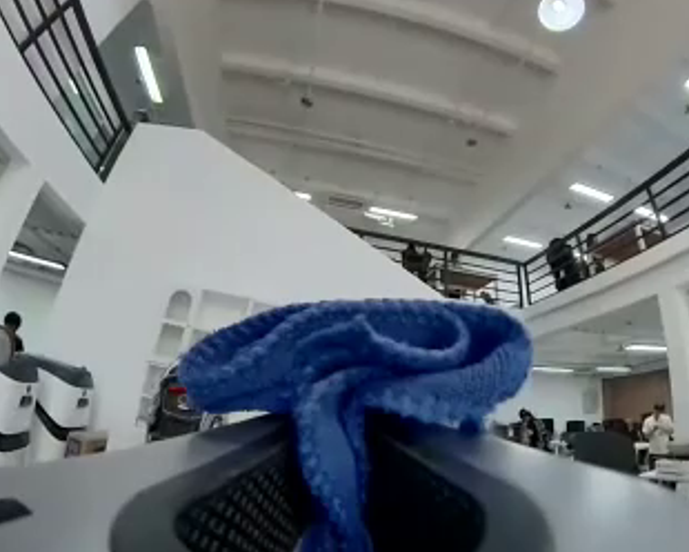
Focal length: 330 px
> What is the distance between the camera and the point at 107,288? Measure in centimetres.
248.0 centimetres.
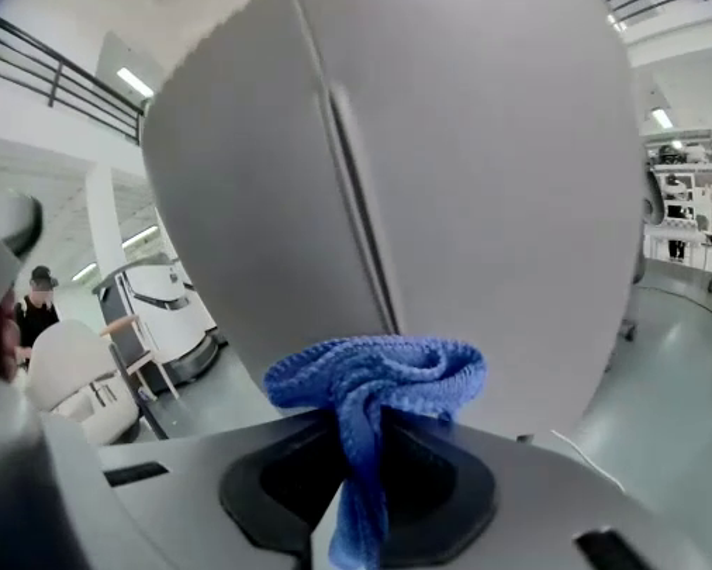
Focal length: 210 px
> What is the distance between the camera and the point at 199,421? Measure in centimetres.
95.2 centimetres.
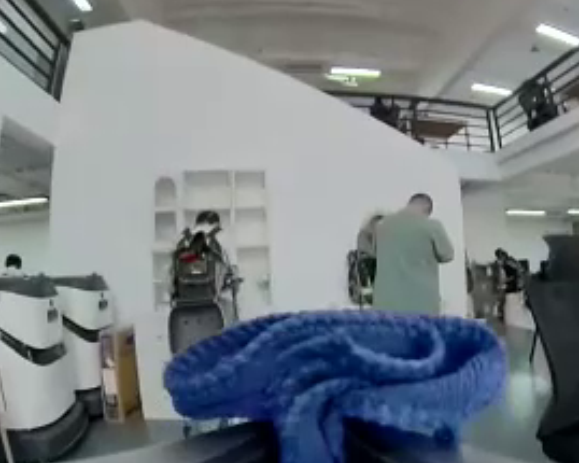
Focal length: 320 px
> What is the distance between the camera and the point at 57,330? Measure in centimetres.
178.5 centimetres.
